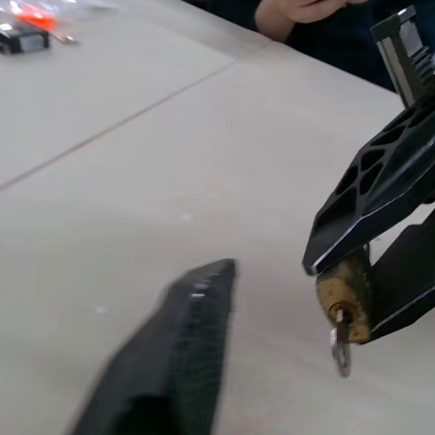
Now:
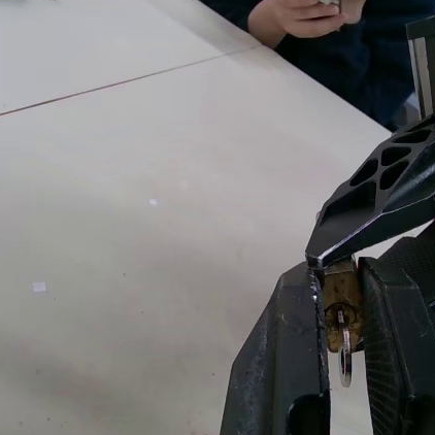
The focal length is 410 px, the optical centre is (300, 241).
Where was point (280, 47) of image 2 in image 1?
[291, 39]
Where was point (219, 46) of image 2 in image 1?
[231, 53]
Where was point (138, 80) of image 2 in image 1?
[159, 105]
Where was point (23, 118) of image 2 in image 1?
[64, 162]
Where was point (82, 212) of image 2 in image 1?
[126, 238]
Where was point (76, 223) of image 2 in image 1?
[122, 249]
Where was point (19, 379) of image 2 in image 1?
[93, 392]
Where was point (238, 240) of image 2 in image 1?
[270, 241]
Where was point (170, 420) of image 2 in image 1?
[225, 413]
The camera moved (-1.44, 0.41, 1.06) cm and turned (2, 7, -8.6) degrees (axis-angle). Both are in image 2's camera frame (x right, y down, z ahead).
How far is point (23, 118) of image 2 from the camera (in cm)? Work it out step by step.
In image 1: (64, 162)
Lens distortion: too large to triangulate
Estimated depth ≈ 22.6 cm
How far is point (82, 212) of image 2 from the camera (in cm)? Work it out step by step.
In image 1: (126, 238)
Lens distortion: small
Corrected for the turn = (126, 238) rotated by (-2, -7, 8.6) degrees = (65, 221)
Disparity in x = 65 - 82 = -17 px
Pixels from centre = 65 - 300 = -235 px
Depth = (focal length × move right - pixels from centre × move ahead) / disparity = (410 × (-1.44) - (-235) × 1.06) / (-17) = (-590.4 - (-249.1)) / (-17) = -341.3 / (-17) = 20.1 cm
